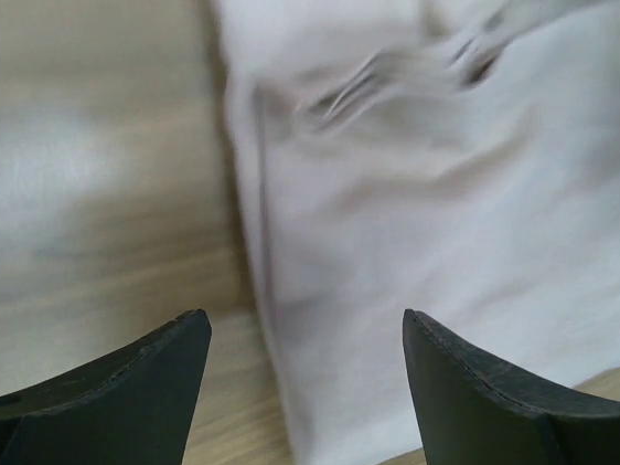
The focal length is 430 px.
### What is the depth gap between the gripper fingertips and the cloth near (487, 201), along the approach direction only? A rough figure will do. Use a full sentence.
The approach-axis offset between the TCP and the cloth near (487, 201) is 8 cm.

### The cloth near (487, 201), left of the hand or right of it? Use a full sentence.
In this image, the cloth near (487, 201) sits on the gripper's right.

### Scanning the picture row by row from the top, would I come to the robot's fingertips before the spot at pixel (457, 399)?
Yes.

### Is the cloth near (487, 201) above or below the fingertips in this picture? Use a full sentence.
The cloth near (487, 201) appears above the fingertips in the picture.

